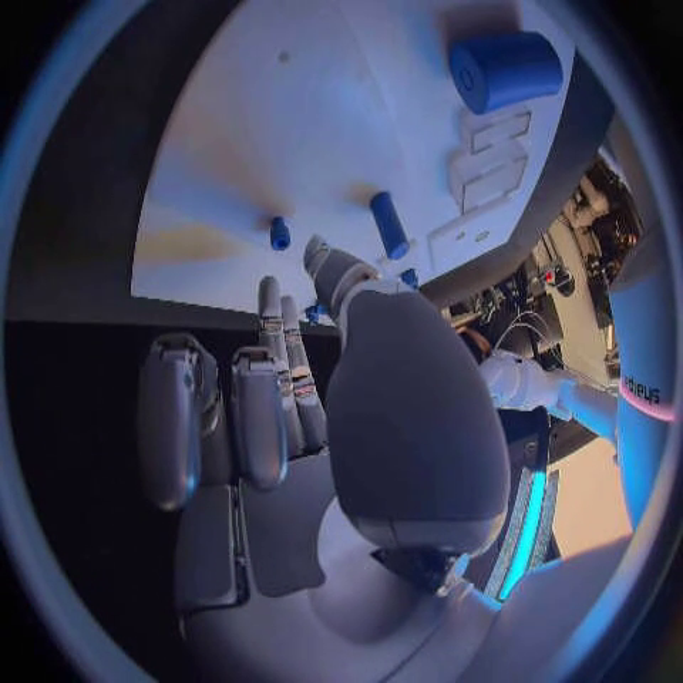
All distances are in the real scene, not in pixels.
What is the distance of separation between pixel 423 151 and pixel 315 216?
0.09 meters

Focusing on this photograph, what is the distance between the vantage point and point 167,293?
0.14 meters

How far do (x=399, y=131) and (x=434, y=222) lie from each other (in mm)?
112

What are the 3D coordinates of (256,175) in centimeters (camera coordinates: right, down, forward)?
(-4.6, -7.5, 8.8)

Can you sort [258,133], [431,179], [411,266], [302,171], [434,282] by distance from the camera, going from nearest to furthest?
[258,133]
[302,171]
[431,179]
[411,266]
[434,282]

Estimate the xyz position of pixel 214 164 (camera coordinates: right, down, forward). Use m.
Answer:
(-0.064, -0.074, 0.072)

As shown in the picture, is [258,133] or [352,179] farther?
[352,179]

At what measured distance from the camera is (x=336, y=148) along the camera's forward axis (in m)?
0.09

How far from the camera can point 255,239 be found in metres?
0.13

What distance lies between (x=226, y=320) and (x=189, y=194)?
0.16 m

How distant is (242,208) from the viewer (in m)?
0.10

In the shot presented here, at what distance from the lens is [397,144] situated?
94 mm

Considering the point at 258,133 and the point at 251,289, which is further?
the point at 251,289

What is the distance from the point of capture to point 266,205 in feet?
0.36

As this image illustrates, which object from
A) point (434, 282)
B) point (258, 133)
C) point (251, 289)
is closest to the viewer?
point (258, 133)

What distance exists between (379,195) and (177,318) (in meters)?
0.23

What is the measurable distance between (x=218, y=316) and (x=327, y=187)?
0.18m

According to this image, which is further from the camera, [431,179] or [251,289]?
[251,289]

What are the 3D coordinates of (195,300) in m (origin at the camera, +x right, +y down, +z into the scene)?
(-0.147, -0.032, 0.166)

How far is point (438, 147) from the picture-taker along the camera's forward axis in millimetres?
97

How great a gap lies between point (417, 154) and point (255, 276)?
6.36 inches

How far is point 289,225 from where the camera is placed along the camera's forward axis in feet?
0.43

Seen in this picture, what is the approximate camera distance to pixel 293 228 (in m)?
0.14
